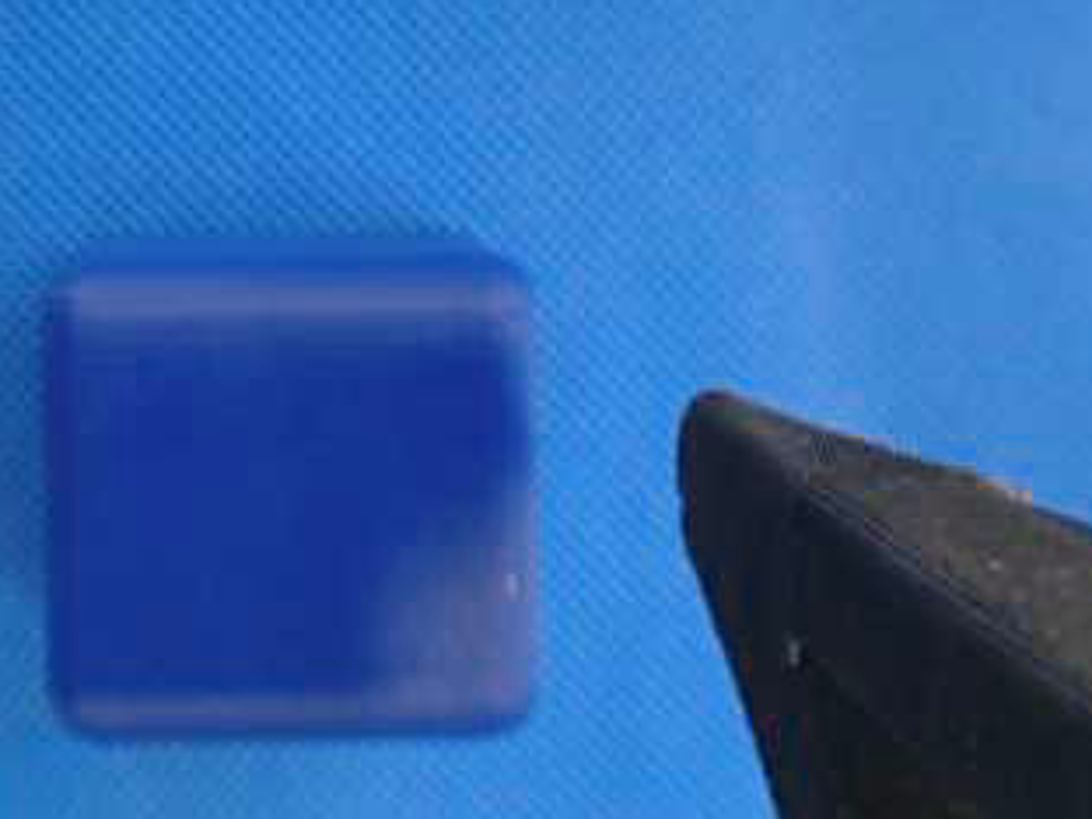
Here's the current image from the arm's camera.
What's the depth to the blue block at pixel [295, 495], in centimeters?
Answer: ~18.2 centimeters.
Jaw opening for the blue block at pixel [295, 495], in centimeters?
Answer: ~4.0 centimeters.
